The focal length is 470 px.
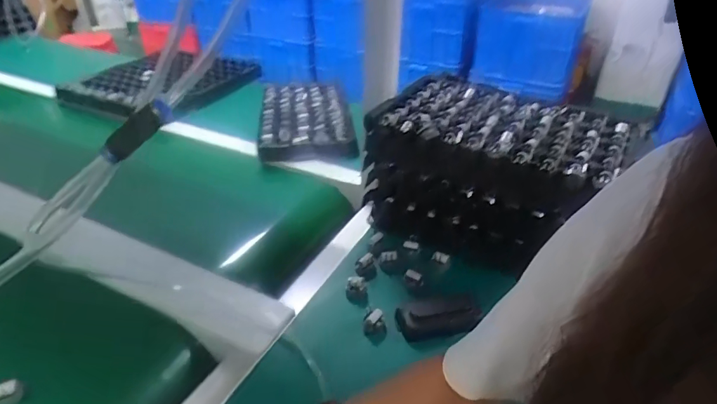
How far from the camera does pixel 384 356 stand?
563 millimetres

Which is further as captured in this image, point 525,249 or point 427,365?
point 525,249

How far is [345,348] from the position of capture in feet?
1.87

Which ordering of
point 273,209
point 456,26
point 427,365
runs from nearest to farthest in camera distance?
point 427,365
point 273,209
point 456,26

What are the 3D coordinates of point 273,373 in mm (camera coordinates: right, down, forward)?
(-94, 189, 522)

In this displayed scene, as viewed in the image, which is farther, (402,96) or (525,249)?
(402,96)

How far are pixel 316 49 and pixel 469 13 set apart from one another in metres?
0.95

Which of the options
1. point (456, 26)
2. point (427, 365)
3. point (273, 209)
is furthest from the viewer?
point (456, 26)

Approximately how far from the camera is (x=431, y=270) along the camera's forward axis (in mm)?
663

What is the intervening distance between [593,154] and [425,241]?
9.96 inches

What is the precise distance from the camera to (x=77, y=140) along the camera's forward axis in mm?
1391

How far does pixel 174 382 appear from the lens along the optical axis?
23.89 inches

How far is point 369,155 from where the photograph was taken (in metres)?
0.71

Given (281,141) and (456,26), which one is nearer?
(281,141)

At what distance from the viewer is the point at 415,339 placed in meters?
0.58

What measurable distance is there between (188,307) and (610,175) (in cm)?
52.8

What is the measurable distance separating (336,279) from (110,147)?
408 millimetres

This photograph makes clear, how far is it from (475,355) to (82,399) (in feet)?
1.55

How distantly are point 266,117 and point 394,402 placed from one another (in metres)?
0.77

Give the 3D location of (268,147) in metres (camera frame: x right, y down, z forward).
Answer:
(-0.176, -0.106, 0.926)

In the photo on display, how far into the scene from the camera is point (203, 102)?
4.182 ft

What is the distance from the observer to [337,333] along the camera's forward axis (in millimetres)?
589

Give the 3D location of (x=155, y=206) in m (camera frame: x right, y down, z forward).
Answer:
(-0.348, 0.008, 0.811)
